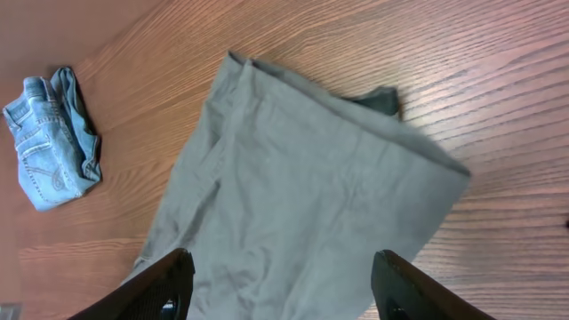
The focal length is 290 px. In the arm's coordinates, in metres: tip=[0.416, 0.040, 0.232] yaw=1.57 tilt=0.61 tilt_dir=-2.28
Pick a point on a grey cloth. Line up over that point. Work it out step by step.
Grey cloth: pixel (313, 185)
Spot straight below the gripper: (388, 184)
Offset right in the picture ≈ -0.085 m
Offset up in the picture ≈ -0.007 m
Picture right, in the arm's axes = (cos(yaw), sin(yaw)) = (cos(1.57), sin(1.57)) = (0.001, 1.000)
Picture up, in the arm's axes = (-sin(yaw), cos(yaw)) = (-1.000, 0.001)
Move = offset right · picture right + offset up · picture up = -0.085 · (0.001, 1.000) + (-0.007) · (-1.000, 0.001) = (0.007, -0.085) m
Target = tip + move = (0.416, 0.040) + (0.007, -0.085) = (0.423, -0.045) m
Distance to move = √(0.007² + (-0.085)²) = 0.085 m
Already lined up (within 0.02 m)? 0.085 ≥ 0.02, so no
